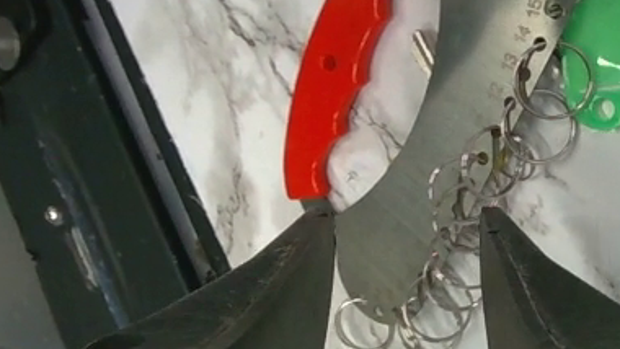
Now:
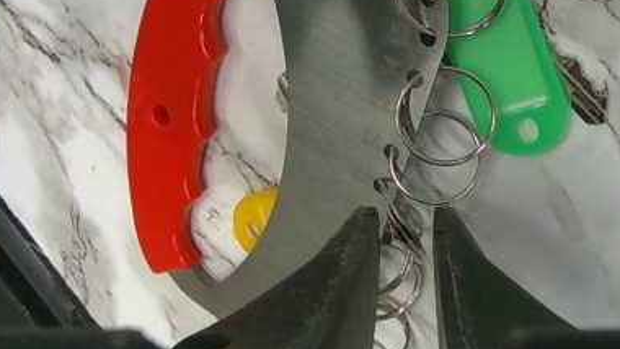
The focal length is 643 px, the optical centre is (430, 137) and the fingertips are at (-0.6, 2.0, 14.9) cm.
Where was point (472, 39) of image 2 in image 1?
[584, 27]
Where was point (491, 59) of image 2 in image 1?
[599, 46]
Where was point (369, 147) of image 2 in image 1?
[492, 99]
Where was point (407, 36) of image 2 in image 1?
[540, 9]
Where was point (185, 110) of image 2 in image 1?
[349, 59]
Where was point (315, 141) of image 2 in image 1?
[449, 91]
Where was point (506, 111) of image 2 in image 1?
[599, 89]
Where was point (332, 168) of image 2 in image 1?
[458, 115]
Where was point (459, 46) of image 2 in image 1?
[573, 31]
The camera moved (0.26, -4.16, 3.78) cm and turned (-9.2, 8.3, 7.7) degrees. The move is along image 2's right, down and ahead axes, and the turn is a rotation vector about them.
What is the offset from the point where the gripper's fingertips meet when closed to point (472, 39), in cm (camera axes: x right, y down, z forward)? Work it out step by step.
Match in image 1: (584, 27)
Lens distortion: small
With the camera's turn undone = (584, 27) rotated by (9.2, -8.3, -7.7) degrees = (469, -93)
Shift in y = -93 - 39 = -132 px
Pixels from centre = -93 - 137 = -230 px
Depth = (focal length * move down - pixels from centre * move ahead) / shift = (643 * (-4.16) - (-230) * 3.78) / (-132) = (-2674.88 - (-869.4)) / (-132) = -1805.48 / (-132) = 13.7 cm
Right of the camera = (x - centre x) * depth / focal length = (472 - 430) * 13.7 / 643 = 0.9 cm
Down from the camera = (y - centre y) * depth / focal length = (39 - 137) * 13.7 / 643 = -2.1 cm
Offset = (right, down, depth) - fingertips = (0.9, -2.1, 13.7) - (-0.6, 2.0, 14.9) = (1.5, -4.1, -1.2) cm
Between the fingers? no
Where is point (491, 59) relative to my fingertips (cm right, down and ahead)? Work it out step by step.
Match in image 1: (599, 46)
Lens distortion: small
With the camera's turn undone = (599, 46) rotated by (9.2, -8.3, -7.7) degrees = (486, -75)
Shift in y = -75 - 59 = -134 px
Pixels from centre = -75 - 137 = -212 px
Depth = (focal length * move down - pixels from centre * move ahead) / shift = (643 * (-4.16) - (-212) * 3.78) / (-134) = (-2674.88 - (-801.36)) / (-134) = -1873.52 / (-134) = 14.0 cm
Right of the camera = (x - centre x) * depth / focal length = (491 - 430) * 14.0 / 643 = 1.3 cm
Down from the camera = (y - centre y) * depth / focal length = (59 - 137) * 14.0 / 643 = -1.7 cm
Offset = (right, down, depth) - fingertips = (1.3, -1.7, 14.0) - (-0.6, 2.0, 14.9) = (1.9, -3.7, -0.9) cm
Between the fingers? no
